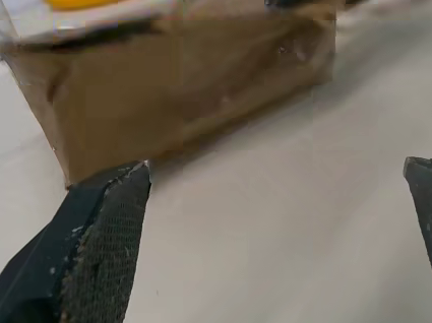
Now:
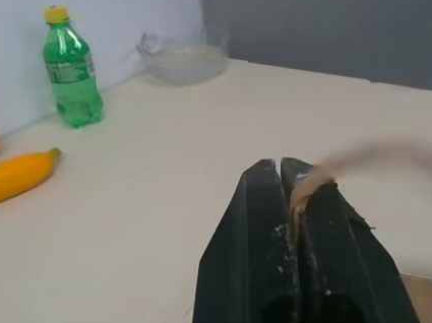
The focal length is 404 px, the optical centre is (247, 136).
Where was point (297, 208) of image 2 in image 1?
on the gripper
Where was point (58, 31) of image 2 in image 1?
out of view
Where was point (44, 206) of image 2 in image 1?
[139, 3]
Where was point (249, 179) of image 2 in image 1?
on the gripper
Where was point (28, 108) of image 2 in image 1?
out of view
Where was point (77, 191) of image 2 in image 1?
out of view
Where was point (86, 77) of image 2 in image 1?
out of view
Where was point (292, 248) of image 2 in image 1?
on the gripper
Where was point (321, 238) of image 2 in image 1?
on the gripper
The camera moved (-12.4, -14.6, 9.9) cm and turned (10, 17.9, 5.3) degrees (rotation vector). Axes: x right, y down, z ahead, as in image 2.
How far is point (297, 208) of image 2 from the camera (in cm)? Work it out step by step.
Match in image 1: it moves with the camera, so can't triangulate
Depth by eye ≈ 7.1 cm
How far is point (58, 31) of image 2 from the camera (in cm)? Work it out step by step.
Match in image 1: out of view, so can't triangulate
Depth by eye ≈ 52.7 cm
